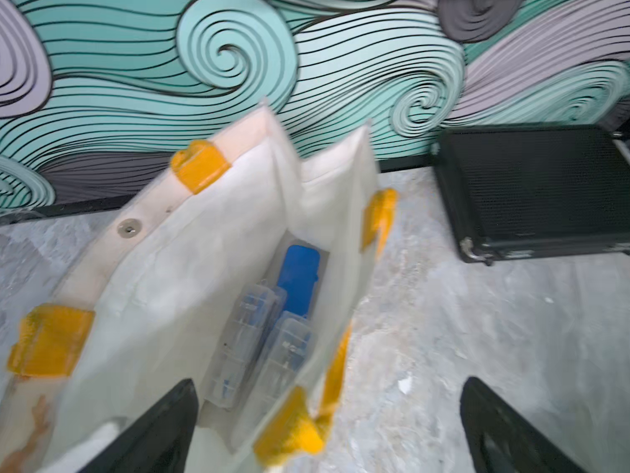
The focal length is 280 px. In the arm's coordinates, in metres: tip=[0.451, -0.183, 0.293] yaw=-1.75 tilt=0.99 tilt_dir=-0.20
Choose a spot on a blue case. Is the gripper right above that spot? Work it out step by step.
Blue case: at (302, 260)
Going straight down, the gripper lands at: (322, 395)
Gap right in the image ≈ -0.030 m
Gap up in the image ≈ 0.152 m
Image right, in the arm's axes = (cos(yaw), sin(yaw)) = (cos(-1.75), sin(-1.75)) = (-0.178, -0.984)
Image up, in the arm's axes = (-sin(yaw), cos(yaw)) = (0.984, -0.178)
Move = gap right × image right + gap up × image up = -0.030 × (-0.178, -0.984) + 0.152 × (0.984, -0.178) = (0.155, 0.002) m
Goal = tip + move = (0.451, -0.183) + (0.155, 0.002) = (0.606, -0.181) m
Distance to move = √(0.155² + 0.002²) = 0.155 m
Lined up (within 0.02 m)? 0.155 ≥ 0.02, so no
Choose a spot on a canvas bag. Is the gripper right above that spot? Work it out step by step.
Canvas bag: at (162, 272)
Going straight down, the gripper lands at: (322, 395)
Gap right in the image ≈ -0.140 m
Gap up in the image ≈ 0.085 m
Image right, in the arm's axes = (cos(yaw), sin(yaw)) = (cos(-1.75), sin(-1.75)) = (-0.178, -0.984)
Image up, in the arm's axes = (-sin(yaw), cos(yaw)) = (0.984, -0.178)
Move = gap right × image right + gap up × image up = -0.140 × (-0.178, -0.984) + 0.085 × (0.984, -0.178) = (0.109, 0.123) m
Goal = tip + move = (0.451, -0.183) + (0.109, 0.123) = (0.560, -0.060) m
Distance to move = √(0.109² + 0.123²) = 0.164 m
Lined up (within 0.02 m)? 0.164 ≥ 0.02, so no
